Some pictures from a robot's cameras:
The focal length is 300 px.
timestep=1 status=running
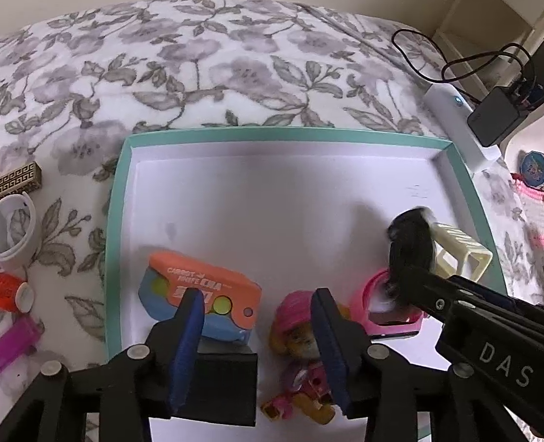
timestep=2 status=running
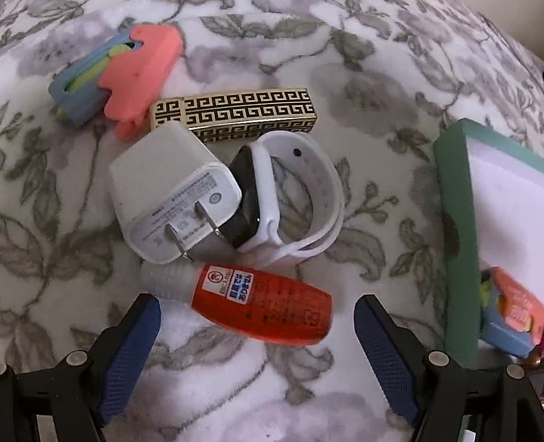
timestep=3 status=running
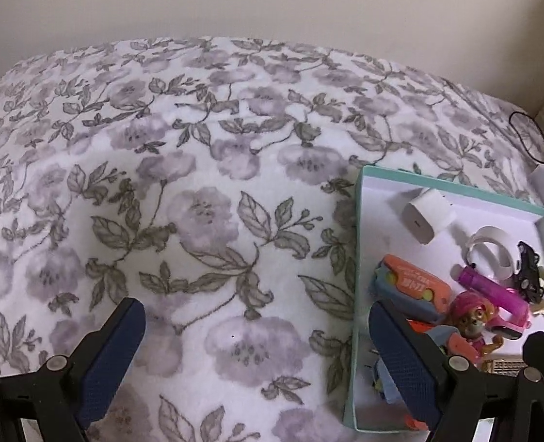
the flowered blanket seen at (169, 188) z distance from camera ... 28.7 cm.
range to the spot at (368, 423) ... 18.2 cm.
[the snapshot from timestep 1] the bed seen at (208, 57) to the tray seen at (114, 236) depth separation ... 11.3 cm.
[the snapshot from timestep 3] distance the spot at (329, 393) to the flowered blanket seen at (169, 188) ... 23.9 cm.
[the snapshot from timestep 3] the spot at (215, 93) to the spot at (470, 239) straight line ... 35.6 cm.
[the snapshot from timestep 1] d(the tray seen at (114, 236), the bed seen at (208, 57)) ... 21.8 cm.
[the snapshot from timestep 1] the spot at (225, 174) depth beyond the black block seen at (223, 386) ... 8.5 cm.
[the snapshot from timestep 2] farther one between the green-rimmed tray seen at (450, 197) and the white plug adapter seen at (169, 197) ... The green-rimmed tray.
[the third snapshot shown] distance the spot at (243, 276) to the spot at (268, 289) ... 2.4 cm.
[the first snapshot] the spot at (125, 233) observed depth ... 18.1 cm.
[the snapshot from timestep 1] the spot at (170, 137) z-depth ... 19.8 cm.
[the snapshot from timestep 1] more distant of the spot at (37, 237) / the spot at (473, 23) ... The spot at (473, 23).
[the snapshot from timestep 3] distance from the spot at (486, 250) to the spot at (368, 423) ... 20.4 cm.
